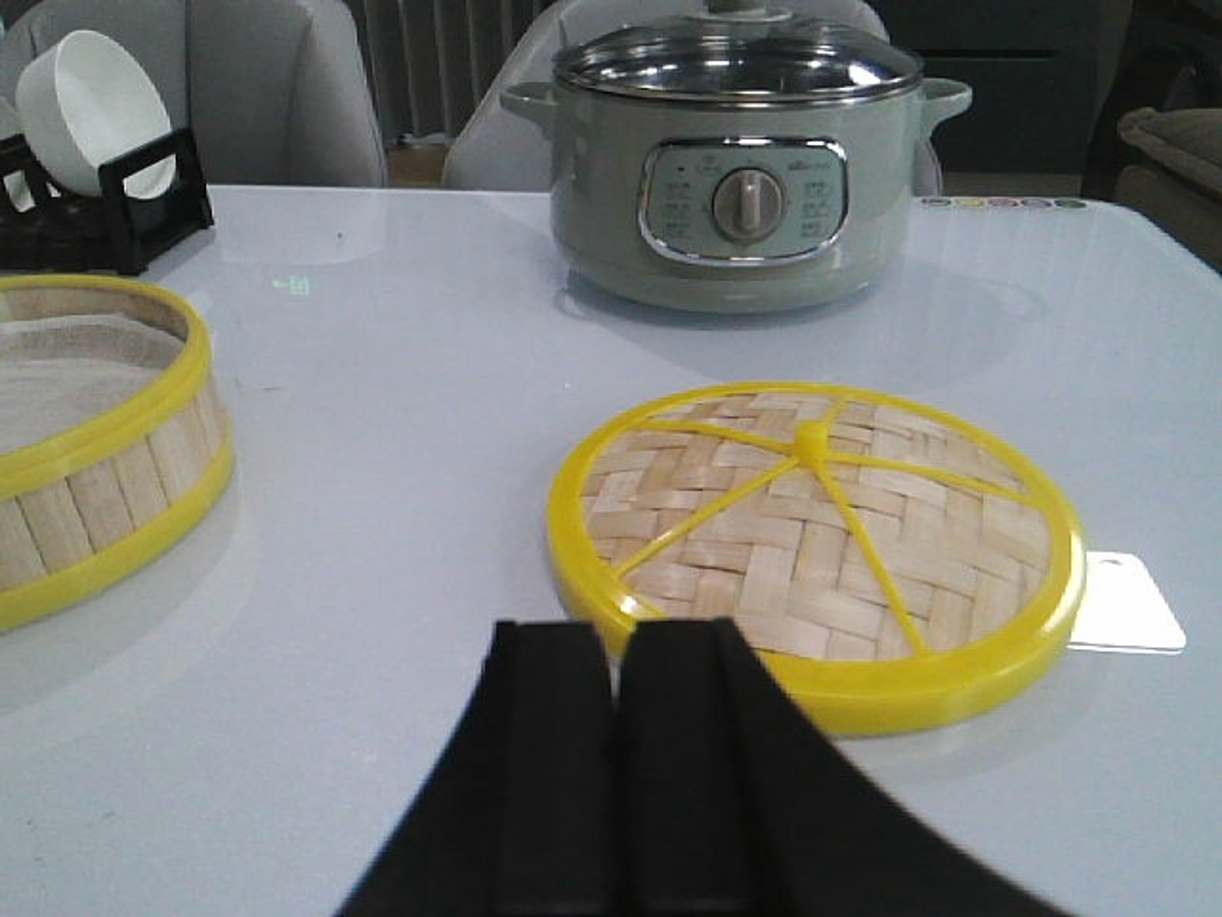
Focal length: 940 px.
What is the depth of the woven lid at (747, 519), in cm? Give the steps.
Real size: about 21.0 cm
Edge pixels: (574, 456), (1066, 637)
Apparent size = sqrt((1066 - 574)^2 + (637 - 456)^2) = 524 px
Distance from the camera = focal length * real size / apparent size = 940 * 21.0 / 524 = 37.7 cm
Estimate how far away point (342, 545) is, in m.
0.408
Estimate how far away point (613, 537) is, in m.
0.372
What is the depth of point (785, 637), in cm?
32.3
